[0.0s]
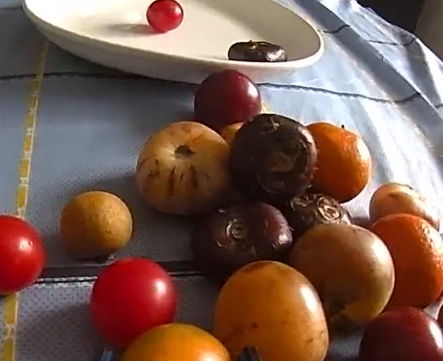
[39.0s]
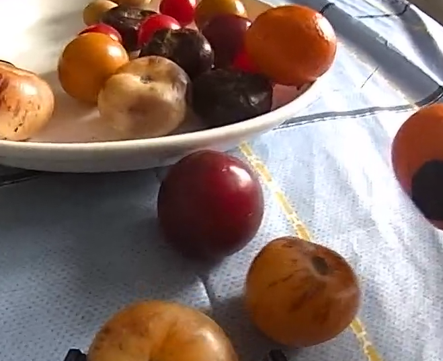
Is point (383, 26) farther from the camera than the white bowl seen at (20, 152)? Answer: Yes.
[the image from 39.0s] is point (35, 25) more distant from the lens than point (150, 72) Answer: Yes.
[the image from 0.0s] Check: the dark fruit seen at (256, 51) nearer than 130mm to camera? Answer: No.
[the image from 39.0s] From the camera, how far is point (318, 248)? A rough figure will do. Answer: Point (318, 248) sits 135mm from the camera.
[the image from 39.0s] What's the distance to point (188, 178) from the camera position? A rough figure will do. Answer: Point (188, 178) appears at a camera distance of 145mm.
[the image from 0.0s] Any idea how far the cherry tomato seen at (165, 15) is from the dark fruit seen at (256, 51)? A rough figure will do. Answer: The 3D distance between the cherry tomato seen at (165, 15) and the dark fruit seen at (256, 51) comes to 92mm.
